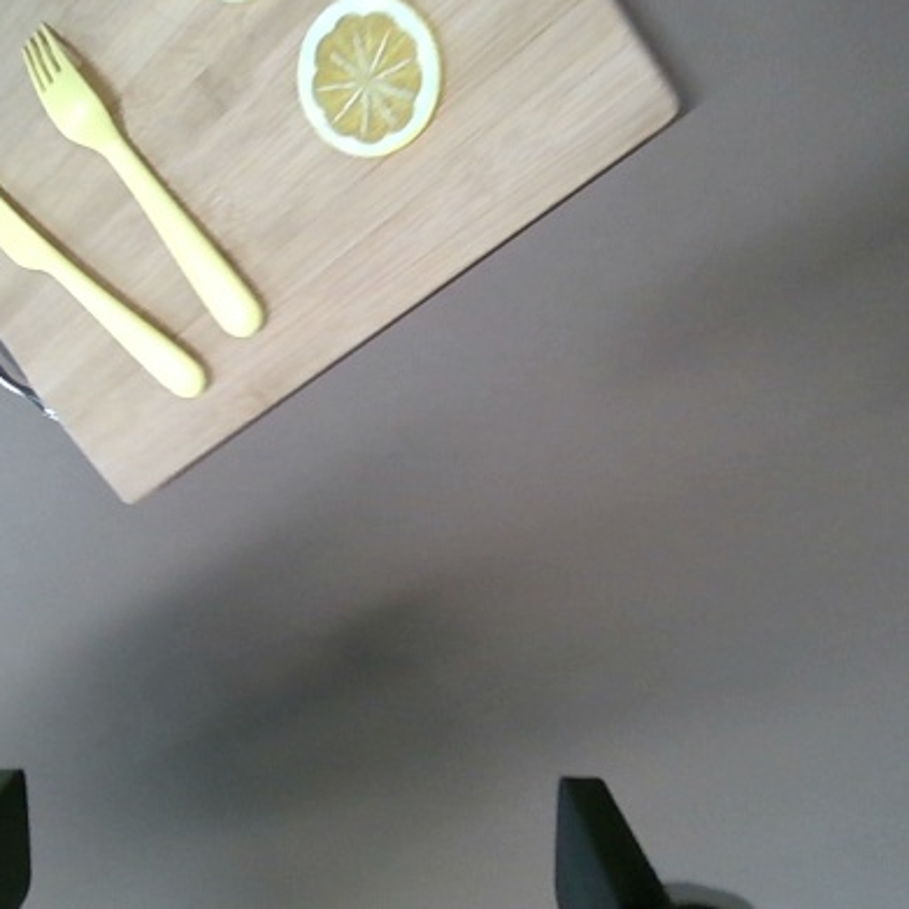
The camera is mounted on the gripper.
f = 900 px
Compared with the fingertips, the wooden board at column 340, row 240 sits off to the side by 0.2 in right.
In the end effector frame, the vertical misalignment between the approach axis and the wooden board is 5.1 in up.
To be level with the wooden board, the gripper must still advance 9.5 in.
